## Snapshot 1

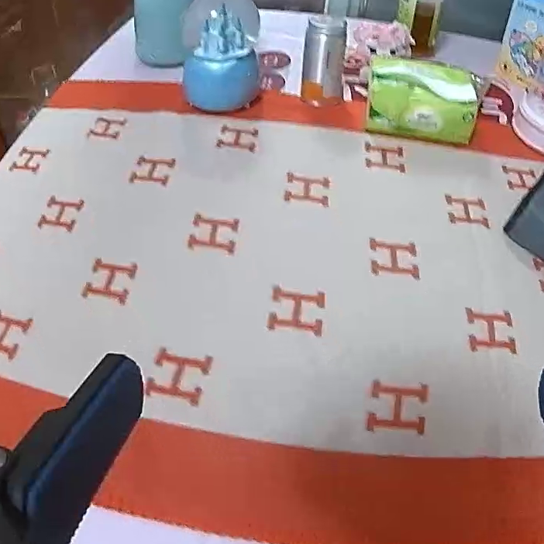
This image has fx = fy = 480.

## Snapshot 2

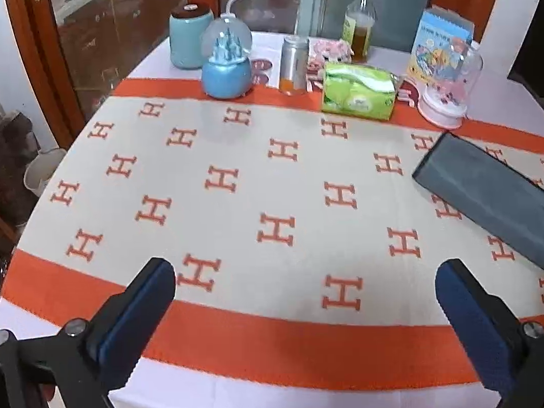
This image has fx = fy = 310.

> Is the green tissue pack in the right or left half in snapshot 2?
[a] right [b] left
a
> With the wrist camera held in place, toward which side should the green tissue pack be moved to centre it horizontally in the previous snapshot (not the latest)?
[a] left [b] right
a
